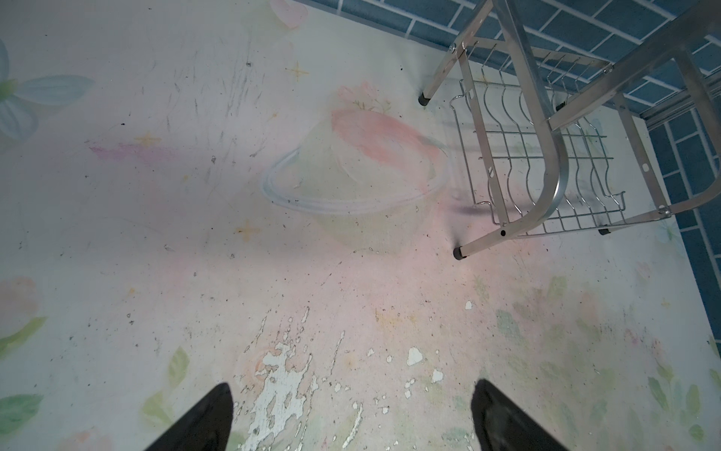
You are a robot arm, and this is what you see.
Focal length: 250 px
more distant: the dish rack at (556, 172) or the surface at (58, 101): the surface at (58, 101)
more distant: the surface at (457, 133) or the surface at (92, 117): the surface at (457, 133)
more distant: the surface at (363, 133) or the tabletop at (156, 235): the surface at (363, 133)
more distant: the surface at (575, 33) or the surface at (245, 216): the surface at (575, 33)
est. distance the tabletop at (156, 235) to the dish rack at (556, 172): 36.9 cm
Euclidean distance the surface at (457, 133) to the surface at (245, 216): 33.0 cm
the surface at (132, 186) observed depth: 25.0 cm
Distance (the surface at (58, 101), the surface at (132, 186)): 10.6 cm
